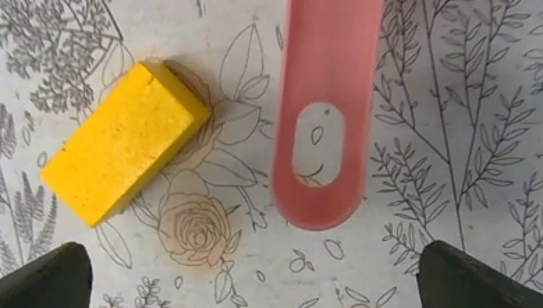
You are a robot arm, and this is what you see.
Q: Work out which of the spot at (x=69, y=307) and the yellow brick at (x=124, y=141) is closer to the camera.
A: the spot at (x=69, y=307)
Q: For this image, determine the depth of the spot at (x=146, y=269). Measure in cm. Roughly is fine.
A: 22 centimetres
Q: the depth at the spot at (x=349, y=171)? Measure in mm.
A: 161 millimetres
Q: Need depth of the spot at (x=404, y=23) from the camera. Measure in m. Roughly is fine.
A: 0.20 metres
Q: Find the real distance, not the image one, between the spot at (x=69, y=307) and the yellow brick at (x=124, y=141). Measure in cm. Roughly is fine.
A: 7 centimetres
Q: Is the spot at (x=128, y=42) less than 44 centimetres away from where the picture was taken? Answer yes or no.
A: yes
